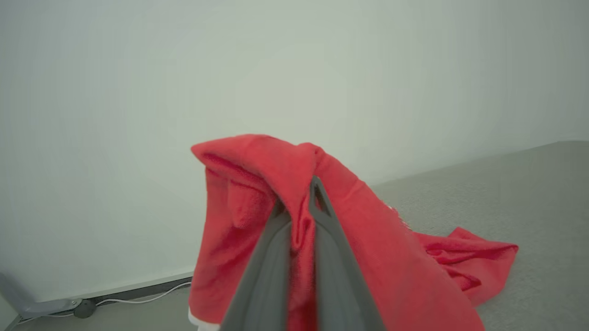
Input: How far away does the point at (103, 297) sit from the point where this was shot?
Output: 790 mm.
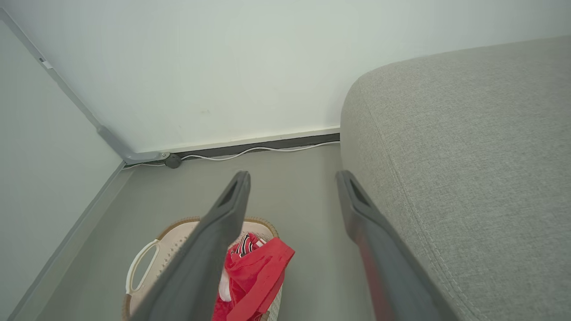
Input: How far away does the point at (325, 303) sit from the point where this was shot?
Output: 462 mm.
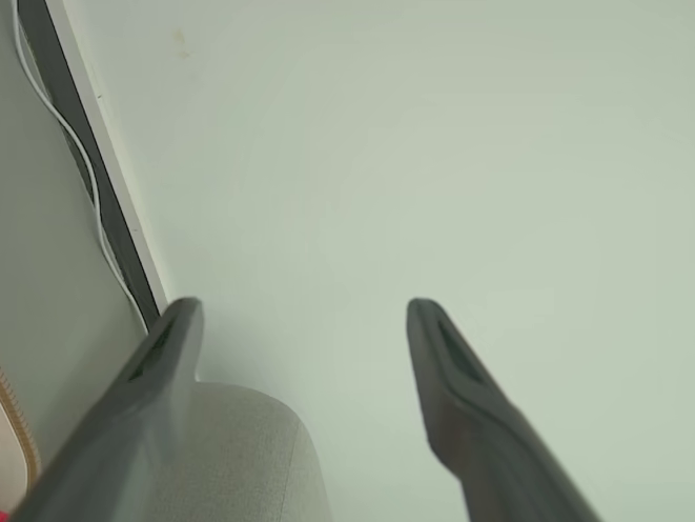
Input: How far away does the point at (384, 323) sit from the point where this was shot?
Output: 749 mm.
